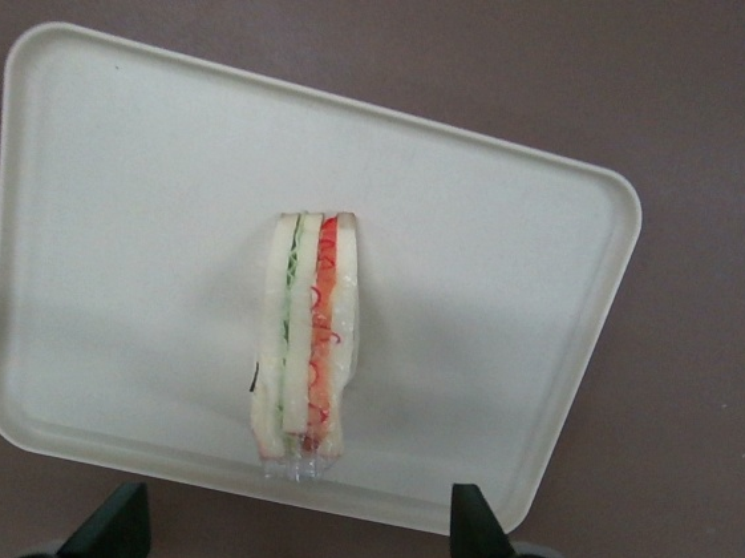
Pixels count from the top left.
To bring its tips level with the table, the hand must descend one hundred seventy-eight millimetres.
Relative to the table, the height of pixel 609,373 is zero millimetres.
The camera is three hundred twenty-one millimetres above the table.
